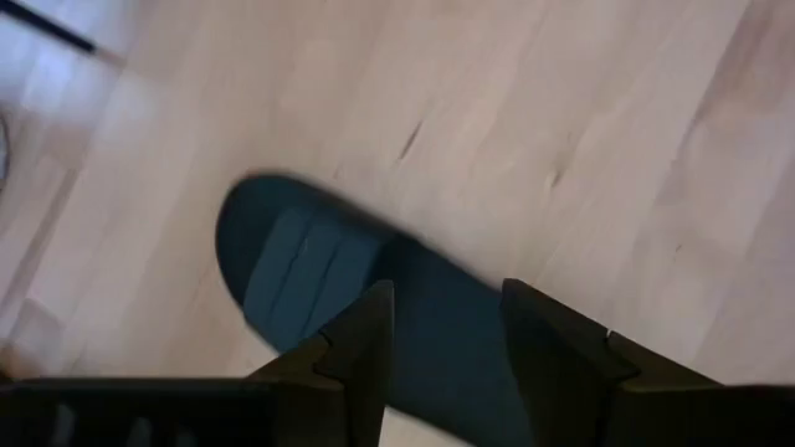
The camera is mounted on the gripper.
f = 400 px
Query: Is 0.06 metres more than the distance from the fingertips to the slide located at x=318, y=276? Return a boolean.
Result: False
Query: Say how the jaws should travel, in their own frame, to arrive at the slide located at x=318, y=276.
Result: 0.050 metres left / 0.031 metres down / 0.075 metres forward
